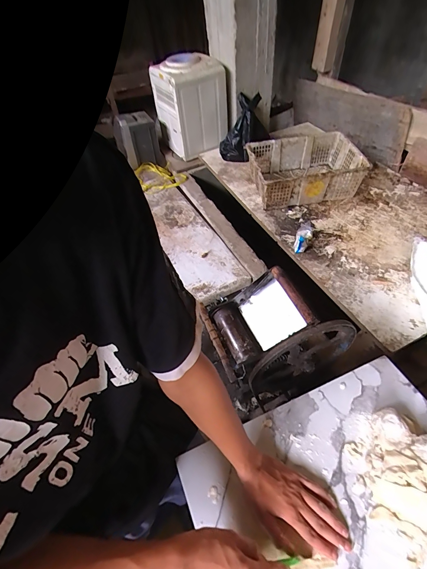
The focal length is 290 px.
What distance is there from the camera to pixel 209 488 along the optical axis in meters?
0.512

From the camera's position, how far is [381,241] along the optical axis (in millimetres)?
1127

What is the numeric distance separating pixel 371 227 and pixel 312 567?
1101 millimetres

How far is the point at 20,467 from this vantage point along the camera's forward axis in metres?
0.263

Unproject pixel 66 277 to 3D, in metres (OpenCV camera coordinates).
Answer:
(-0.117, -0.006, 0.234)

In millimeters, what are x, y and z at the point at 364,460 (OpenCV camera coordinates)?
(264, 308, 515)

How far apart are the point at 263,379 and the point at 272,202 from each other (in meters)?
0.823

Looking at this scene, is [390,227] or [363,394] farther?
[390,227]

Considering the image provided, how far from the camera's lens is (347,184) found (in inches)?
47.94

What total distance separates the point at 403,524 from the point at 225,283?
0.775 m

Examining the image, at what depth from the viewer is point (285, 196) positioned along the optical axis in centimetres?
122.1

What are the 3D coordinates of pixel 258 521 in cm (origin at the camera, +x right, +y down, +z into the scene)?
(7.0, 37.2, 46.2)

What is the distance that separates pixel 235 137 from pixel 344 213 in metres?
0.645

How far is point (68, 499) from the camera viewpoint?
1.028 ft

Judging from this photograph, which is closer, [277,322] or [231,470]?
[231,470]

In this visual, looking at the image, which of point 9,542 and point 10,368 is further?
point 9,542

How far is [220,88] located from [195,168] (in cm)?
38.5

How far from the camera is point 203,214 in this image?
53.48 inches

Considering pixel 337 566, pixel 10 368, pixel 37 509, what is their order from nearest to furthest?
pixel 10 368
pixel 37 509
pixel 337 566

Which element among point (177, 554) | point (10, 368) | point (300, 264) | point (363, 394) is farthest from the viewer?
point (300, 264)

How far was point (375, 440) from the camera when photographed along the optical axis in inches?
20.54

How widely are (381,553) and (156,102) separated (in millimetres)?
1830

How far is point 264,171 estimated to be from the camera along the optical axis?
4.647ft
